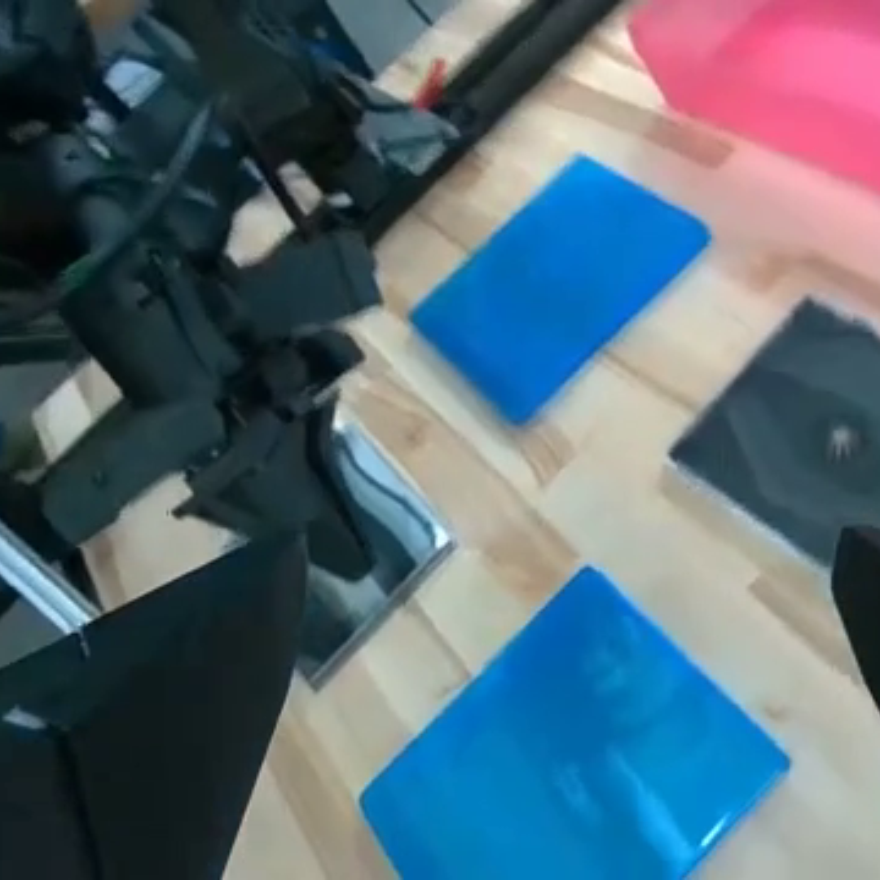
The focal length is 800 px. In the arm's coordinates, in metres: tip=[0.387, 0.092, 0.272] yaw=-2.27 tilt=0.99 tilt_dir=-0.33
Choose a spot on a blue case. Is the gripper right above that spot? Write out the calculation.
Blue case: pixel (583, 257)
Spot straight below the gripper: (875, 790)
Offset right in the image ~ -0.113 m
Offset up in the image ~ 0.327 m
Image right, in the arm's axes = (cos(yaw), sin(yaw)) = (cos(-2.27), sin(-2.27)) = (-0.644, -0.765)
Image up, in the arm's axes = (-sin(yaw), cos(yaw)) = (0.765, -0.644)
Move = offset right * image right + offset up * image up = -0.113 * (-0.644, -0.765) + 0.327 * (0.765, -0.644) = (0.323, -0.124) m
Goal = tip + move = (0.387, 0.092) + (0.323, -0.124) = (0.710, -0.032) m
Distance to move = sqrt(0.323**2 + (-0.124)**2) = 0.346 m
Lined up (within 0.02 m)? 0.346 >= 0.02, so no
